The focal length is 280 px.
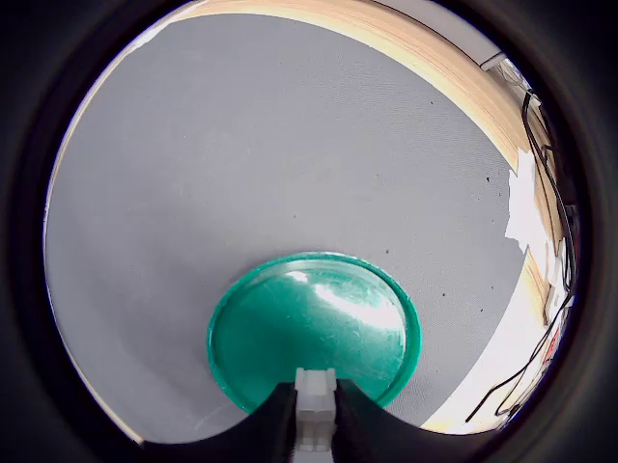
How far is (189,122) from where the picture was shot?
0.317ft

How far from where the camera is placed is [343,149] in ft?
0.332

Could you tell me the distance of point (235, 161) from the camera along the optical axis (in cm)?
9.8

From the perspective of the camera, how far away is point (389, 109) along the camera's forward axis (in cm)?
10.3

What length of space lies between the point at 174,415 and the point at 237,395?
6.1 centimetres

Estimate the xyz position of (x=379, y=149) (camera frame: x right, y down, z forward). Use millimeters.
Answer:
(27, -36, 102)

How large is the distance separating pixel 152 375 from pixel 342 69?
0.596 feet

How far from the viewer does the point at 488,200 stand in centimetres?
10.6

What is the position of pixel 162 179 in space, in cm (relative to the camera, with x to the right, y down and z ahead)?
(-6.3, -2.5, 9.6)

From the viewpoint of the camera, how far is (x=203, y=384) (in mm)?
96

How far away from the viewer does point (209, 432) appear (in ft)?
0.314

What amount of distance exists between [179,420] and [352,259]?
138 mm

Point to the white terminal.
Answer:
(316, 410)

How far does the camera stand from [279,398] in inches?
2.40
